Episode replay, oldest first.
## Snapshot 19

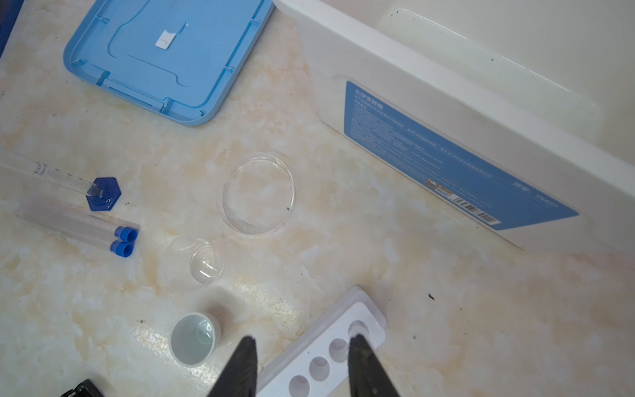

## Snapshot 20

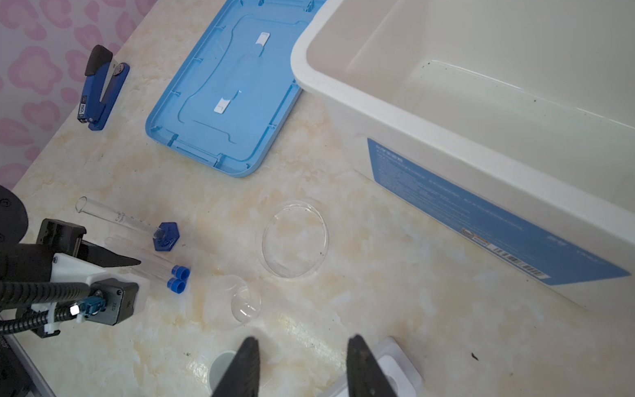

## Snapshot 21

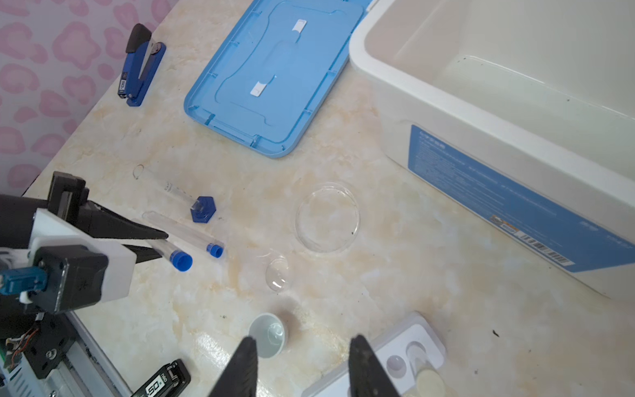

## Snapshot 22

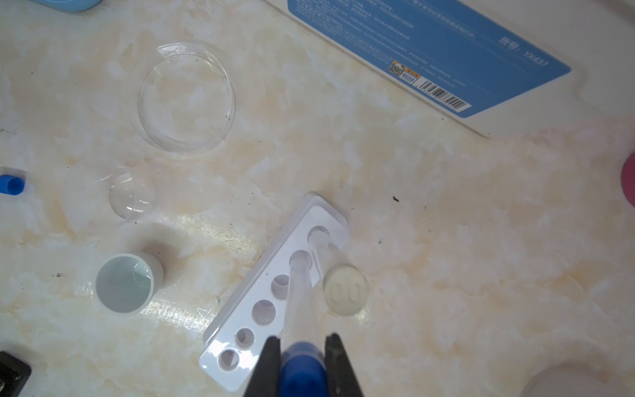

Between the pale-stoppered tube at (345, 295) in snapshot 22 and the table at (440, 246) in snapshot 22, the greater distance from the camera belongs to the table.
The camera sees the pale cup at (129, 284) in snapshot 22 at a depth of nine inches.
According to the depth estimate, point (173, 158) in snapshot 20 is seventeen inches from the camera.
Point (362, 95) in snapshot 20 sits seven inches from the camera.
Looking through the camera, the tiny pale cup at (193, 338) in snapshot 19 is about eleven inches away.
